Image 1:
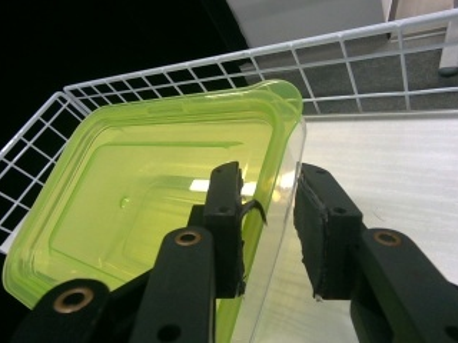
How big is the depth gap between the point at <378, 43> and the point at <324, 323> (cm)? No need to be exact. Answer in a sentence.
The gap is 136 cm.
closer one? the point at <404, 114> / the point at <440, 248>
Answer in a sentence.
The nearer one is the point at <440, 248>.
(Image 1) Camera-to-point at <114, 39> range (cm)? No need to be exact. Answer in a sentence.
The depth is 122 cm.
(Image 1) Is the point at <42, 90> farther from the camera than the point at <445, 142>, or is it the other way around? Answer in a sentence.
The point at <42, 90> sits farther back.
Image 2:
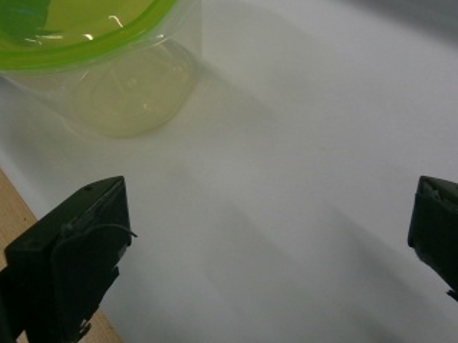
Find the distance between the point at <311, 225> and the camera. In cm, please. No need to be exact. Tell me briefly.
Maybe 13 cm.
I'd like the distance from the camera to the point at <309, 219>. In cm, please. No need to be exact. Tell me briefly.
13 cm, roughly.
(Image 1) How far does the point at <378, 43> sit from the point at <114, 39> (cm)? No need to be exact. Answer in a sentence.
The distance is about 120 cm.
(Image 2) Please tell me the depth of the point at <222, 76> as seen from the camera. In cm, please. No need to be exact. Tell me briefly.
Close to 17 cm.
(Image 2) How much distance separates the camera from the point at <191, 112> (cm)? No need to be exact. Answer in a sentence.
The depth is 16 cm.
